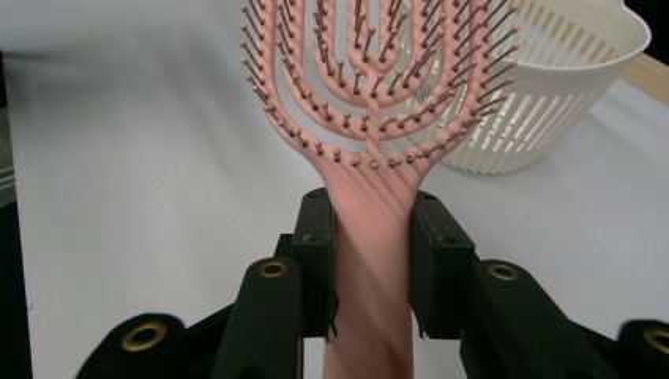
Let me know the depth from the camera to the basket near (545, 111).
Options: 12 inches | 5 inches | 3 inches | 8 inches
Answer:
8 inches
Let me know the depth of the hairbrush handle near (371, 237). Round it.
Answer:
3 inches
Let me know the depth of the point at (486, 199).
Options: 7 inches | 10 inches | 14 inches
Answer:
10 inches
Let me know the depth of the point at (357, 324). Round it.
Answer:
3 inches
